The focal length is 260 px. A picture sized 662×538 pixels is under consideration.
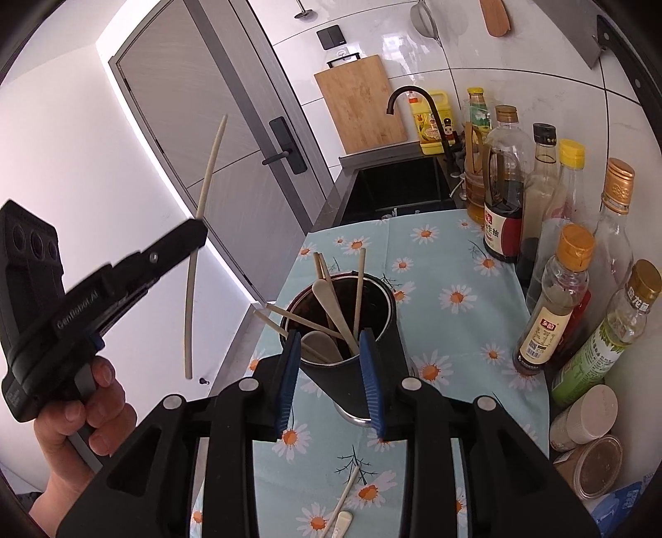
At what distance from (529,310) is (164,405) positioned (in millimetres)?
411

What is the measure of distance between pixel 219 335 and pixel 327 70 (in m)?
1.654

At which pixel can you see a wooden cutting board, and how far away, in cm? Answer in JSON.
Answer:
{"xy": [360, 103], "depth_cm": 77.8}

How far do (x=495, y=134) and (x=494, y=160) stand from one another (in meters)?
0.042

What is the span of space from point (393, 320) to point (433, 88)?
0.921 meters

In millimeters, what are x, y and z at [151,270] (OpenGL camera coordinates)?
(-97, 2, -115)

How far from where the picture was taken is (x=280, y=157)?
1023 millimetres

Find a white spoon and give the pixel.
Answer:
(342, 524)

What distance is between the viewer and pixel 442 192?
0.869 m

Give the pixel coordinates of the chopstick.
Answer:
(205, 182)

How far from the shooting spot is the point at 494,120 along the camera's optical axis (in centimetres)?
29.9

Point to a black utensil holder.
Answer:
(387, 351)

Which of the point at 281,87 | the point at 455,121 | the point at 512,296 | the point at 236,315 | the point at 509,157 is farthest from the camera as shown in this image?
the point at 236,315

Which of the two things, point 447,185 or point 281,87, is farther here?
point 281,87

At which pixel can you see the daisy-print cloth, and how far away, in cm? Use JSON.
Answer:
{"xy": [450, 314], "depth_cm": 34.7}

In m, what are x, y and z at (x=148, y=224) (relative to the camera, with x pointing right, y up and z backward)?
(-1.024, 0.290, -1.167)

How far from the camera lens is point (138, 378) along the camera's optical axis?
1016 mm

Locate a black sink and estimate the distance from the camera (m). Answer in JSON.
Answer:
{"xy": [396, 186], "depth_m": 0.917}

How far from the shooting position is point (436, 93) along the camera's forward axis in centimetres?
65.9

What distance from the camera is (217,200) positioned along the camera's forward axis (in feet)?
4.293

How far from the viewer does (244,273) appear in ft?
5.633

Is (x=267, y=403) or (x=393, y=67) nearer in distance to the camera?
(x=267, y=403)

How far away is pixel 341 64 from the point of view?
68.8 cm
